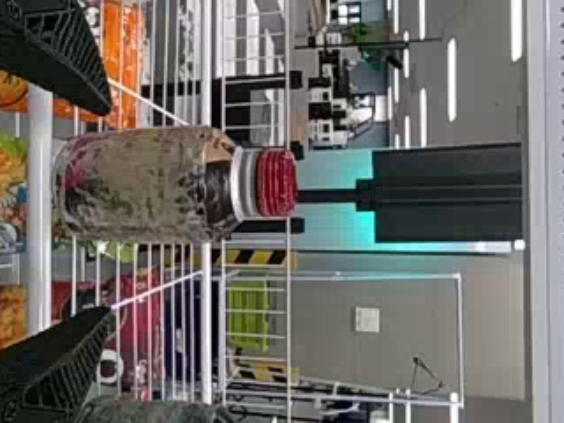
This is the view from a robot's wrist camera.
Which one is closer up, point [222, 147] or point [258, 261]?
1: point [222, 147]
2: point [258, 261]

1

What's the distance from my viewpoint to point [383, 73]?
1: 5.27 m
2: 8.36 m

2

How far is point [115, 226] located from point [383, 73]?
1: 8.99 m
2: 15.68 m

1

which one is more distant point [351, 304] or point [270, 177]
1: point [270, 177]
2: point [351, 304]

2

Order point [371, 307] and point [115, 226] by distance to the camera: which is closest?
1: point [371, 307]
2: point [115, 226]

2

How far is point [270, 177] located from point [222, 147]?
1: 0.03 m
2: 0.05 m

1

